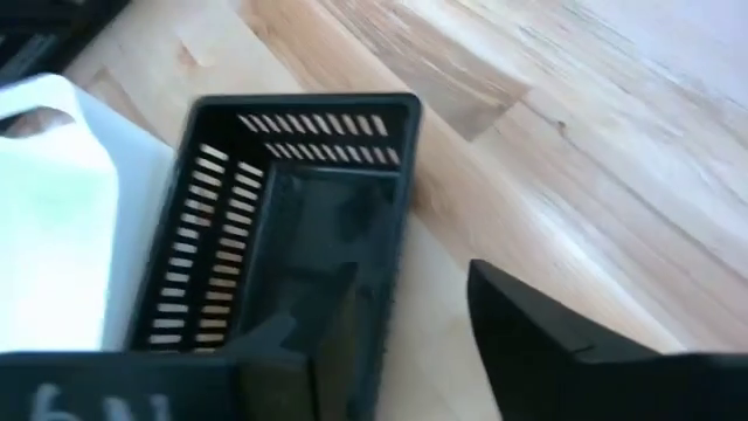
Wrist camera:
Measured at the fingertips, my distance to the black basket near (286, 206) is 4.9 inches.
